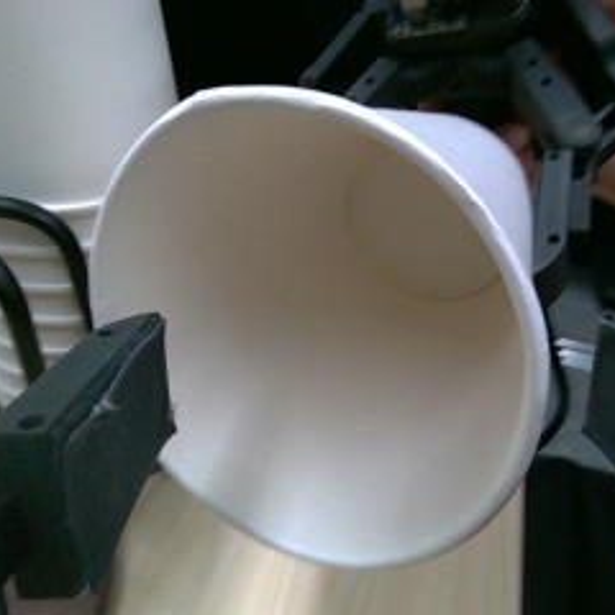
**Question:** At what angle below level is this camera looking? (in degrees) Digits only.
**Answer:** 37

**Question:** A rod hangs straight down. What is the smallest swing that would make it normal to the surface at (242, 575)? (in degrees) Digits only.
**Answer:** 0

